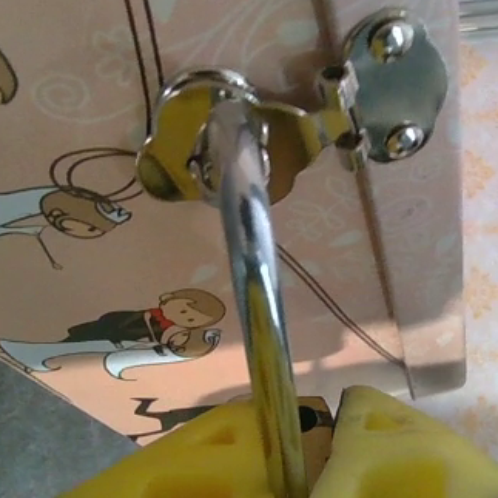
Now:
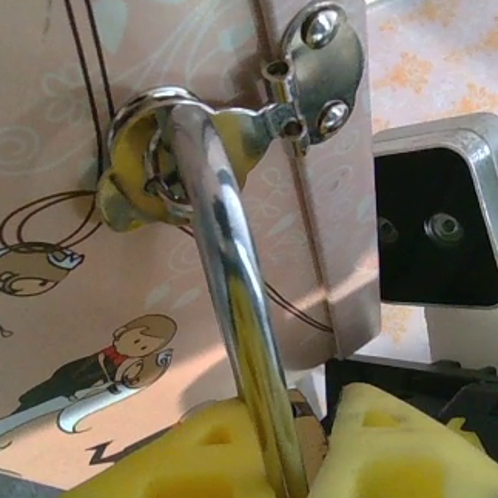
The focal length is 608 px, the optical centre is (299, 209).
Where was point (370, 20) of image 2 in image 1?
[493, 49]
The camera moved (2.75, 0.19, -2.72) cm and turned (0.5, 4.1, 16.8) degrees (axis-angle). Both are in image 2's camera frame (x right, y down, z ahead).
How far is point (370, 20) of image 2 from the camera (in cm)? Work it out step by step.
Match in image 1: (493, 49)
Lens distortion: small
Without the rotation = (493, 49) rotated by (-0.5, -4.1, -16.8) degrees = (394, 15)
Disparity in x = 394 − 370 = 24 px
Pixels from centre = 394 − 299 = 95 px
Depth = (focal length × move right − pixels from centre × move ahead) ÷ disparity = (608 × 2.75 − 95 × (-2.72)) ÷ 24 = (1672 − (-258.4)) ÷ 24 = 1930.4 ÷ 24 = 80.4 cm
